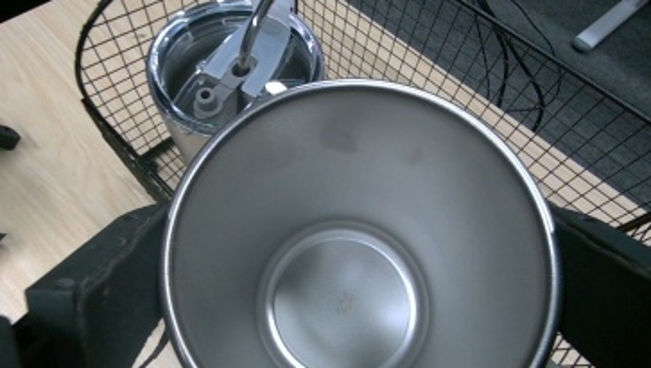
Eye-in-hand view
Report the point-to-point distance between the spot at pixel (395, 70) and the spot at pixel (338, 318). (in centimetres)
Answer:
Best guess: 37.6 cm.
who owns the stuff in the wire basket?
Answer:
Can't tell from the photo.
Report the point-to-point distance between the spot at pixel (499, 288) and the steel cup located at (359, 248). (in centimetres)
Answer:
Best guess: 3.9 cm.
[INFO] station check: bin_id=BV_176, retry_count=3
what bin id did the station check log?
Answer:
The logged bin id is BV_176.
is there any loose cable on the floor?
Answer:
Yes, there are dark cables lying on the carpet.
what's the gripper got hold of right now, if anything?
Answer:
It has a round, open-topped metal cup between its dark fingers.
